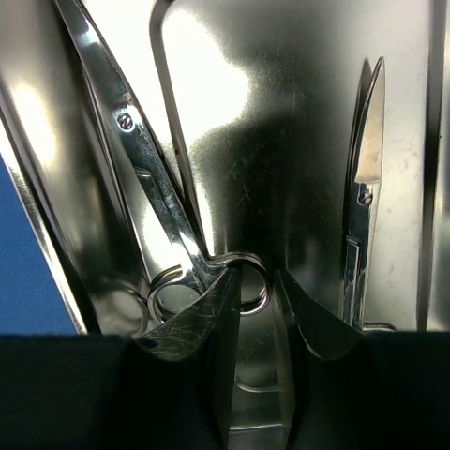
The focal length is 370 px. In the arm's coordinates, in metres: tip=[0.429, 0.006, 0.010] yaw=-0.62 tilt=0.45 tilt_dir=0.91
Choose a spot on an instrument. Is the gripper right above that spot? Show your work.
Instrument: pixel (193, 271)
Where the gripper would land: (249, 270)
Offset right in the picture ~ -0.022 m
Offset up in the picture ~ 0.002 m
Picture right, in the arm's axes = (cos(yaw), sin(yaw)) = (cos(-0.62), sin(-0.62)) = (0.814, -0.581)
Picture up, in the arm's axes = (-sin(yaw), cos(yaw)) = (0.581, 0.814)
Move = offset right * picture right + offset up * picture up = -0.022 * (0.814, -0.581) + 0.002 * (0.581, 0.814) = (-0.017, 0.014) m
New position = tip + move = (0.429, 0.006) + (-0.017, 0.014) = (0.412, 0.020) m
Length of the move = sqrt((-0.017)**2 + 0.014**2) = 0.022 m
Lined up (within 0.02 m)? 0.022 >= 0.02, so no
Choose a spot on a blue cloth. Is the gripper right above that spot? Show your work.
Blue cloth: pixel (7, 290)
Where the gripper would land: (249, 270)
Offset right in the picture ~ -0.100 m
Offset up in the picture ~ -0.010 m
Picture right, in the arm's axes = (cos(yaw), sin(yaw)) = (cos(-0.62), sin(-0.62)) = (0.814, -0.581)
Picture up, in the arm's axes = (-sin(yaw), cos(yaw)) = (0.581, 0.814)
Move = offset right * picture right + offset up * picture up = -0.100 * (0.814, -0.581) + (-0.010) * (0.581, 0.814) = (-0.087, 0.050) m
New position = tip + move = (0.429, 0.006) + (-0.087, 0.050) = (0.342, 0.056) m
Length of the move = sqrt((-0.087)**2 + 0.050**2) = 0.100 m
Lined up (within 0.02 m)? 0.100 >= 0.02, so no
